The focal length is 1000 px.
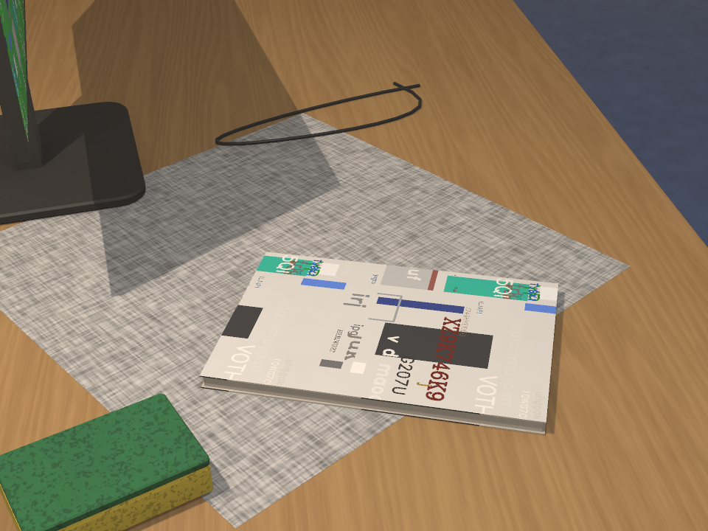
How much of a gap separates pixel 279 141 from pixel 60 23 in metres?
0.474

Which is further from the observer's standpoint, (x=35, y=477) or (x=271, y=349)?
(x=271, y=349)

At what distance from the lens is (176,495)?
59.4 cm

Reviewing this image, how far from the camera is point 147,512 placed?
58.7cm

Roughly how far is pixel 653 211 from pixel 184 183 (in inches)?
16.90

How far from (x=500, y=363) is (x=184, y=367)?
0.224 metres

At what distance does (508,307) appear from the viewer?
0.745m

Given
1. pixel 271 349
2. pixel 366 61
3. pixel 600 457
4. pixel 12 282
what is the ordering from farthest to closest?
1. pixel 366 61
2. pixel 12 282
3. pixel 271 349
4. pixel 600 457

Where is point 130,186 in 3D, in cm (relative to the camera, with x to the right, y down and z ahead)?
(-20.5, -7.3, 91.4)

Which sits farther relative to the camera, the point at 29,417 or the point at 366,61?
the point at 366,61

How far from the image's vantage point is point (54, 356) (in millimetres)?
723

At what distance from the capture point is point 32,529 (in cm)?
55.1

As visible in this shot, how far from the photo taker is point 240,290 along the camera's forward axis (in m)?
0.790

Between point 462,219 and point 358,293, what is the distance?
15.7cm

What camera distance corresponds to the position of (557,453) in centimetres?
63.3

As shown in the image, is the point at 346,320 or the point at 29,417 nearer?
the point at 29,417

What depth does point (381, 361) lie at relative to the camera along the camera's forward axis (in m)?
0.695

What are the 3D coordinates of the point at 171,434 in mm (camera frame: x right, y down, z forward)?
(-112, 104, 612)

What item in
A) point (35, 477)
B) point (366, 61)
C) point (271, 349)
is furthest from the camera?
point (366, 61)

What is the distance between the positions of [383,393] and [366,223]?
0.786 feet

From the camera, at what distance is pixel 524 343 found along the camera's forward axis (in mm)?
710

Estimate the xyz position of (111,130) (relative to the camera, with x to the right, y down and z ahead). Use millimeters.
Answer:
(-247, -138, 1013)

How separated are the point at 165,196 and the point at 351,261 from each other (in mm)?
216
